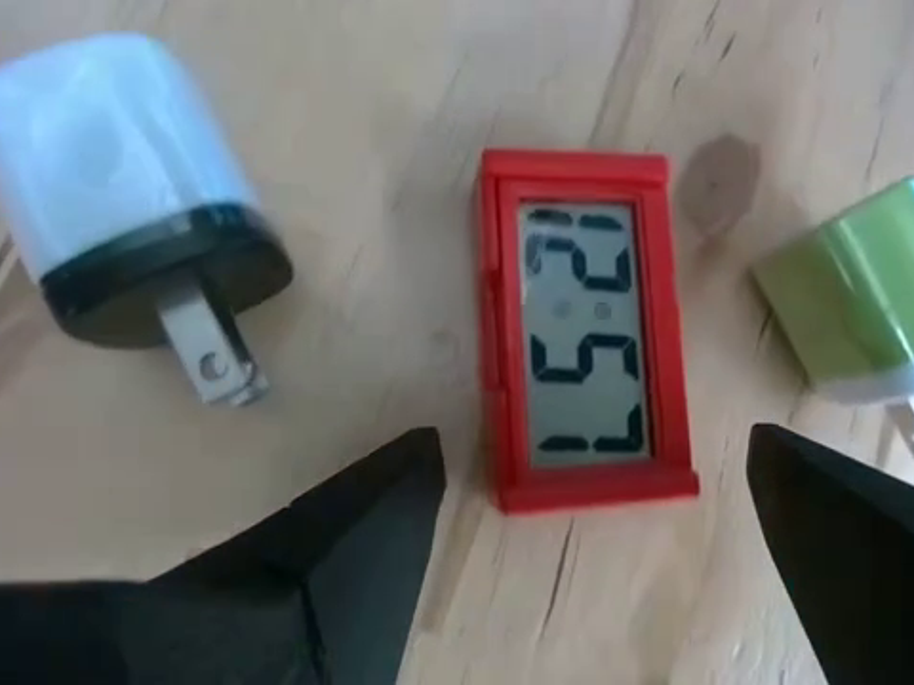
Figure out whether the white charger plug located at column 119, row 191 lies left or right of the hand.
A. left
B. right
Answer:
A
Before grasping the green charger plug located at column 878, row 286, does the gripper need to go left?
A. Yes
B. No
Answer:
B
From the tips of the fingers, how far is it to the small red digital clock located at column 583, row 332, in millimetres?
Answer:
21 millimetres
